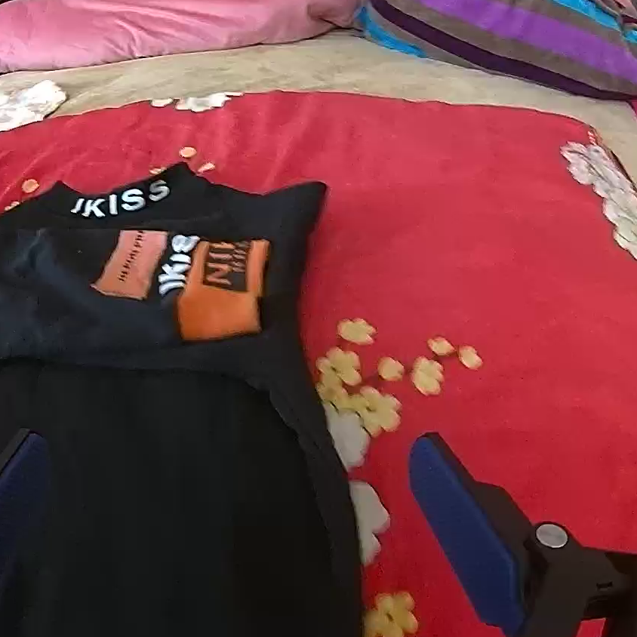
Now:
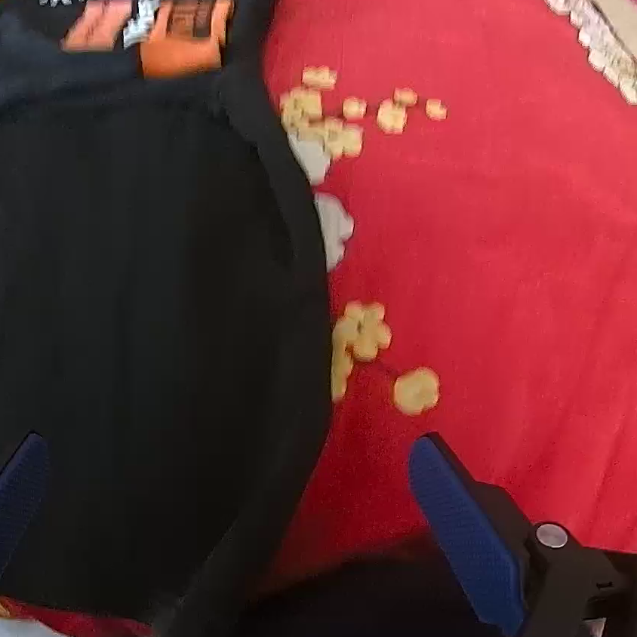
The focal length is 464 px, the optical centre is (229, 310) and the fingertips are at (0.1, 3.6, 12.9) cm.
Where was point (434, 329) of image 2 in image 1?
[457, 611]
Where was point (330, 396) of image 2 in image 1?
out of view
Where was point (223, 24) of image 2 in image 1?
[259, 275]
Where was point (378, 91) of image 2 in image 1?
[413, 345]
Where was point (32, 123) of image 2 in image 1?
[75, 373]
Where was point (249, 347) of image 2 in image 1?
out of view
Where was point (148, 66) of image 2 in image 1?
[186, 328]
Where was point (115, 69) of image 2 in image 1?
[153, 328]
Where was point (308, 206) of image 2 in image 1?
[345, 499]
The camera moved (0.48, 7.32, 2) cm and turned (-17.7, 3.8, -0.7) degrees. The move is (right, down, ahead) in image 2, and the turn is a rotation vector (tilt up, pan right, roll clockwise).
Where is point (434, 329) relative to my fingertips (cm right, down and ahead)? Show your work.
Same point in image 1: (457, 611)
Lens distortion: too large to triangulate
Depth by eye ≈ 18.1 cm
Right of the camera ≈ 8.6 cm
Down from the camera ≈ 0.8 cm
From the fingertips = (right, down, depth) - fingertips = (8.6, 0.8, 18.1) - (0.1, 3.6, 12.9) = (8.5, -2.8, 5.2) cm
Would the fingertips close on that exact spot? no
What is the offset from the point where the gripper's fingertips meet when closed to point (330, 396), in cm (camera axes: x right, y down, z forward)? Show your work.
Same point in image 1: out of view, so can't triangulate
Depth by eye ≈ 15.8 cm
Right of the camera ≈ 3.6 cm
Down from the camera ≈ 3.0 cm
From the fingertips = (right, down, depth) - fingertips = (3.6, 3.0, 15.8) - (0.1, 3.6, 12.9) = (3.5, -0.6, 2.9) cm
Would the fingertips close on that exact spot? no
